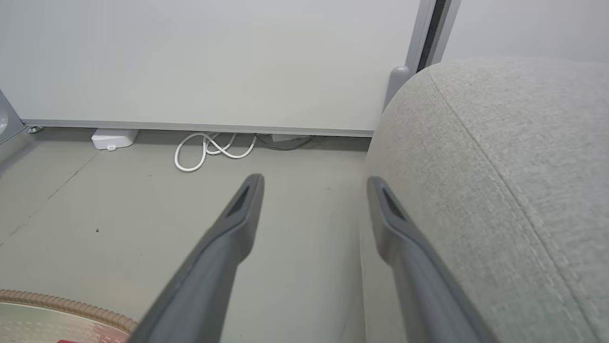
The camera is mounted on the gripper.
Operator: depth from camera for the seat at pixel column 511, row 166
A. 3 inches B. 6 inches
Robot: B
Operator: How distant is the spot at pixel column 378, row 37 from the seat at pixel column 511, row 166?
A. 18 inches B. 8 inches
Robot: A
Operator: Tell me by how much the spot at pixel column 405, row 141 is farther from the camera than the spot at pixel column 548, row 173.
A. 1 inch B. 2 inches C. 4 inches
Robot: C
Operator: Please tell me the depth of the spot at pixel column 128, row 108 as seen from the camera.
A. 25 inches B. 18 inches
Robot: A
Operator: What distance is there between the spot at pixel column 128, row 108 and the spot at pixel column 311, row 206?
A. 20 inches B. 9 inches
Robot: A
